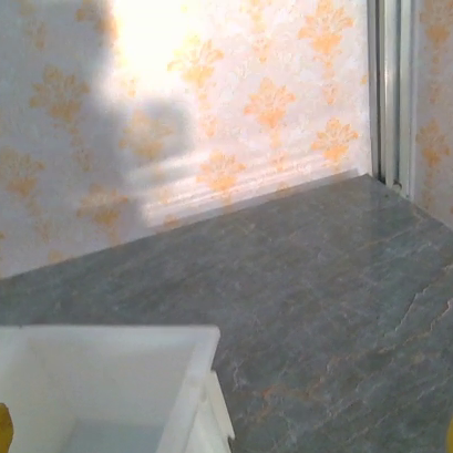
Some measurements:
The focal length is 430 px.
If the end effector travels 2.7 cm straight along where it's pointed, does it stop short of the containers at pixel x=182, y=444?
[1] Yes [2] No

1

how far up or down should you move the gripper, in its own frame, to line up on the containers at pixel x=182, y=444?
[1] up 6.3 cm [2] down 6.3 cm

2

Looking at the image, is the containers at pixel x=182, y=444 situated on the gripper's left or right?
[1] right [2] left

2

